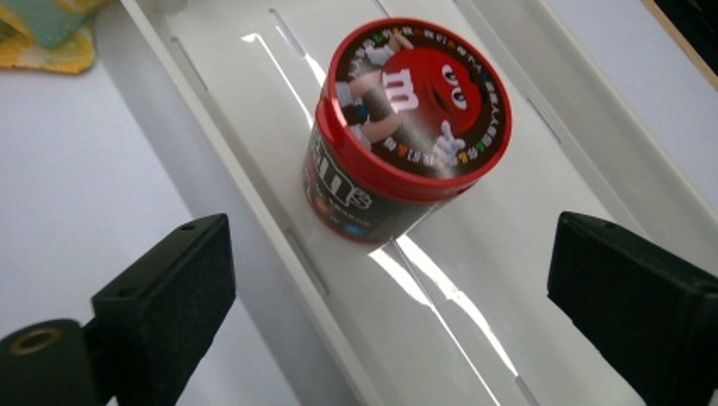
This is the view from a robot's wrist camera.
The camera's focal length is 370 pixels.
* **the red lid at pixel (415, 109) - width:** 61 millimetres
